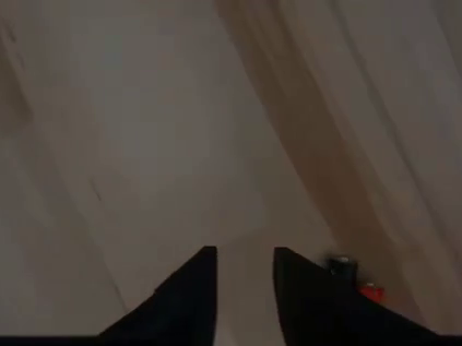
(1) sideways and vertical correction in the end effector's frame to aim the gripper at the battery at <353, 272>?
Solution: The in-plane displacement from the gripper axis to the battery at <353, 272> amounts to 58 millimeters right and 37 millimeters down.
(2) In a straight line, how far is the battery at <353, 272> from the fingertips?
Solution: From the fingertips, the distance to the battery at <353, 272> comes to 86 millimeters.
